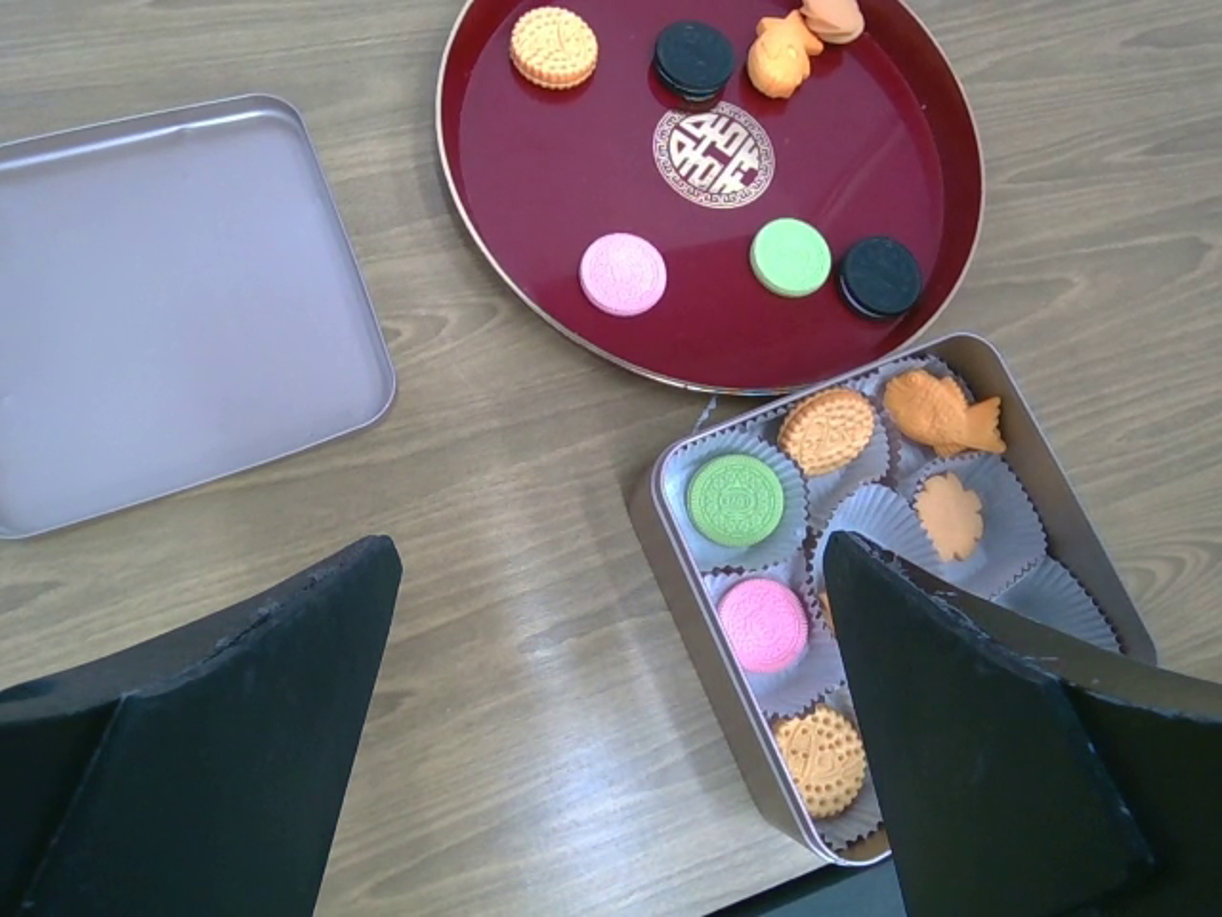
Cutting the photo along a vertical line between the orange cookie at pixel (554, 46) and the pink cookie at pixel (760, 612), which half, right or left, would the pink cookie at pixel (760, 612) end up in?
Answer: Right.
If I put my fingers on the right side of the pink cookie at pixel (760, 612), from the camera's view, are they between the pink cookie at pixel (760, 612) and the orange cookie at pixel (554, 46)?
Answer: No.
